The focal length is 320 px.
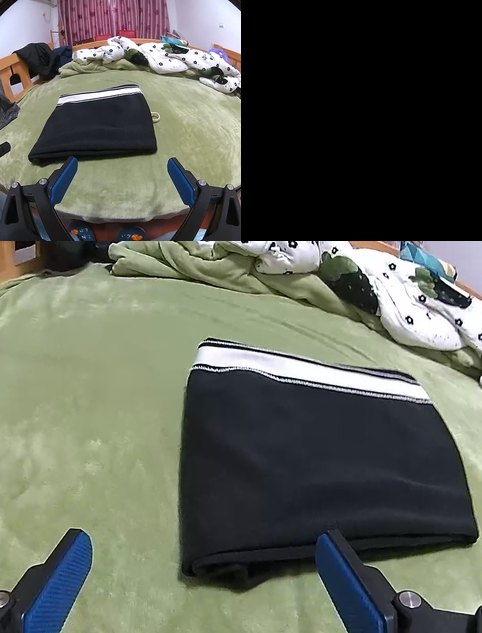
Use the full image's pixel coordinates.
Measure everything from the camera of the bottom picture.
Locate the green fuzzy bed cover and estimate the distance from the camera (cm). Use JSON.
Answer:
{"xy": [53, 424], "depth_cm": 28.7}

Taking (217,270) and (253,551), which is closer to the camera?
(253,551)

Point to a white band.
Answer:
[312,371]

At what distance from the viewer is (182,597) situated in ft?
0.628

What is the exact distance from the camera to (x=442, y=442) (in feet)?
1.116

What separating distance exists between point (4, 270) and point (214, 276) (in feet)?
1.832

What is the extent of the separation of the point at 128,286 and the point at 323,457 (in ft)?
2.172

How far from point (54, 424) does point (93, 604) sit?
0.195m

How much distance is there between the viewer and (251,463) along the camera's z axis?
0.261 m

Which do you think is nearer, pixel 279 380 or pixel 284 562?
pixel 284 562

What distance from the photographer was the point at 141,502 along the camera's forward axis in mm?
242

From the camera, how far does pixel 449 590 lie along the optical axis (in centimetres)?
23.4

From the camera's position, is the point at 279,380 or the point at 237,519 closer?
the point at 237,519

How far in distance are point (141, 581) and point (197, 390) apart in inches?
8.28

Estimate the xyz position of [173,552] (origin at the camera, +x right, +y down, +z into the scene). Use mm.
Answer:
(-47, 83, 216)

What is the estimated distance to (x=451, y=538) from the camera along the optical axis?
0.264 meters

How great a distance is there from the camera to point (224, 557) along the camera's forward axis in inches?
7.60

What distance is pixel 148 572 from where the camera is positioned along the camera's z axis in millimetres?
199

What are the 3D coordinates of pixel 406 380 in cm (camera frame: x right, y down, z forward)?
(23.3, -7.8, 40.4)
